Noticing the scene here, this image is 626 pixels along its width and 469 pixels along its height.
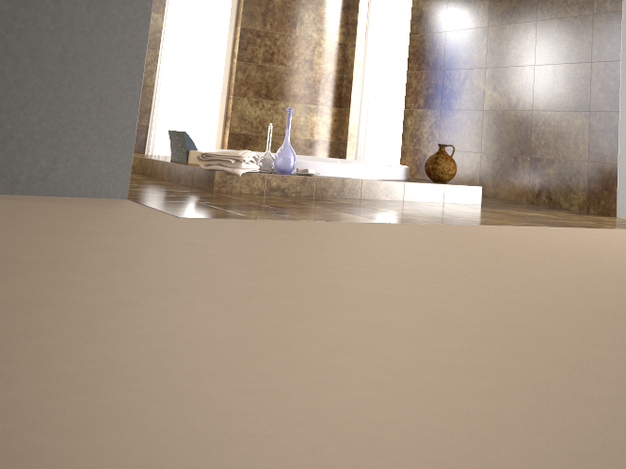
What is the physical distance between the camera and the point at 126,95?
389cm

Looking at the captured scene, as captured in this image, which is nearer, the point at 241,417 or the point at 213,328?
the point at 241,417

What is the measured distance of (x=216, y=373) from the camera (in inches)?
50.6

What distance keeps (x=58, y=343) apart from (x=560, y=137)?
5202 mm

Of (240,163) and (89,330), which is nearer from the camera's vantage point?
(89,330)

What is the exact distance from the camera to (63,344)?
1380mm

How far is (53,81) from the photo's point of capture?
372 centimetres

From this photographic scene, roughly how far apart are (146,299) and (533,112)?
5.04 meters

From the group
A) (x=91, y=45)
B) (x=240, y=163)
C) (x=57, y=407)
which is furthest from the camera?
(x=240, y=163)

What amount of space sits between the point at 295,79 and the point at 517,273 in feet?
20.5

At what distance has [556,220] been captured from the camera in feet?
15.9

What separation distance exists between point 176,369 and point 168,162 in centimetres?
436

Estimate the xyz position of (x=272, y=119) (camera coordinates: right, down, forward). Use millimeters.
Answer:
(-426, -1156, 8466)

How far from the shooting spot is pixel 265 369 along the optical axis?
132 cm

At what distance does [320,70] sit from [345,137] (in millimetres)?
772

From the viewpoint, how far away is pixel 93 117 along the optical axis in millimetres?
3836

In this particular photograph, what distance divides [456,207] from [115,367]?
419cm

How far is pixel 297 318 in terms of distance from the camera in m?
1.69

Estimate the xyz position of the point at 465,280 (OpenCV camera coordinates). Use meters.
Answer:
(0.42, 0.12, 2.33)

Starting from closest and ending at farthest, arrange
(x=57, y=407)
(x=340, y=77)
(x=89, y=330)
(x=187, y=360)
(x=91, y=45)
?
(x=57, y=407)
(x=187, y=360)
(x=89, y=330)
(x=91, y=45)
(x=340, y=77)

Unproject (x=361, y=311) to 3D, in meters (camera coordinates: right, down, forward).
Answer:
(0.10, 0.15, 1.80)

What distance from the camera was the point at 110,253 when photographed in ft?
7.61

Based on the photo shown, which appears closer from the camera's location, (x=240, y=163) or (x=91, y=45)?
(x=91, y=45)
